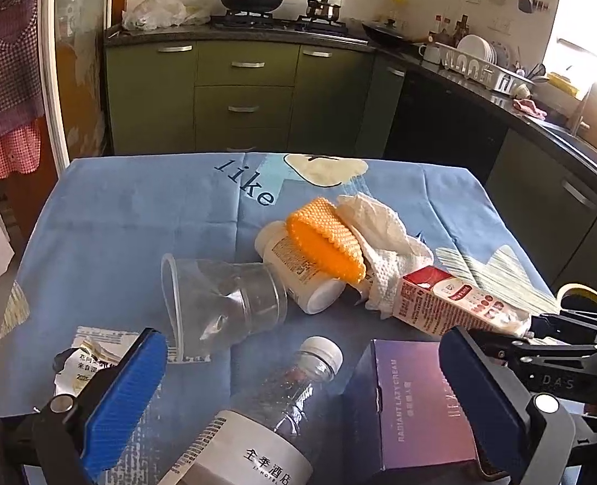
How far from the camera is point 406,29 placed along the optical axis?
1476 mm

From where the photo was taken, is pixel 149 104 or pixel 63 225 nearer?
pixel 63 225

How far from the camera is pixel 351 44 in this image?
138.4 centimetres

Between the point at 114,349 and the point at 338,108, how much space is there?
1600 mm

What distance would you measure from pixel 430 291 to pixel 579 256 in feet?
2.533

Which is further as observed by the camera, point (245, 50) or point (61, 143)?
point (245, 50)

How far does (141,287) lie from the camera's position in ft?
0.904

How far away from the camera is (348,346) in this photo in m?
0.264

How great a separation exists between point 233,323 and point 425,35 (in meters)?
1.991

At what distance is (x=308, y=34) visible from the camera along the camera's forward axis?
4.338ft

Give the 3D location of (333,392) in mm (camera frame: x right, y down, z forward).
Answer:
(26, 111, 230)

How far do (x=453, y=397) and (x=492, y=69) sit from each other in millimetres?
1394

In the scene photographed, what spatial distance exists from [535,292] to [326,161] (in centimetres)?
33.1

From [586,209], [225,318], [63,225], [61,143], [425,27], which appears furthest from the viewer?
[425,27]

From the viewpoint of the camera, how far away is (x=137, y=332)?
0.792 feet

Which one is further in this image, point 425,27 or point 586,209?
point 425,27

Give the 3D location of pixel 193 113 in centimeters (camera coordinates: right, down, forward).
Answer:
(-47.4, -58.4, 139.2)

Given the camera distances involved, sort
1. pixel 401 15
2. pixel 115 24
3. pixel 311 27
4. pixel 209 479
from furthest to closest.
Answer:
pixel 401 15 > pixel 311 27 > pixel 115 24 > pixel 209 479

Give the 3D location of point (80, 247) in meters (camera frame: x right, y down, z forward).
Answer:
(-0.223, 0.006, 0.293)

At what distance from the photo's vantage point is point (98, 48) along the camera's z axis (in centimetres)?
104.5

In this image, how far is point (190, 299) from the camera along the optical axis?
7.78 inches

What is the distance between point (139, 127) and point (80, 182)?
1184 mm

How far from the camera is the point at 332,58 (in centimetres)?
141.1
